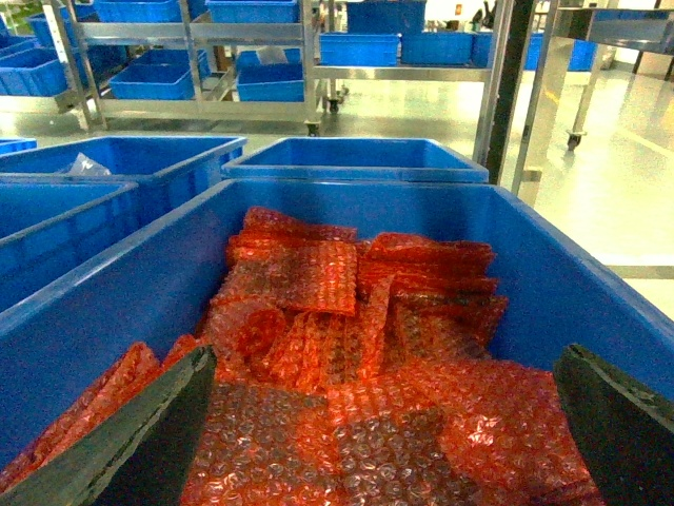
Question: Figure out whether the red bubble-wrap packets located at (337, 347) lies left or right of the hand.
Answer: left

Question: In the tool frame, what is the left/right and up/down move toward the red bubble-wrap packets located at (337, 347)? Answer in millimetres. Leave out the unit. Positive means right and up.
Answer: (-18, -164)

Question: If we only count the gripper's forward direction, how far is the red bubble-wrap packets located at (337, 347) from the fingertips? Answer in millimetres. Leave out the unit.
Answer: 188

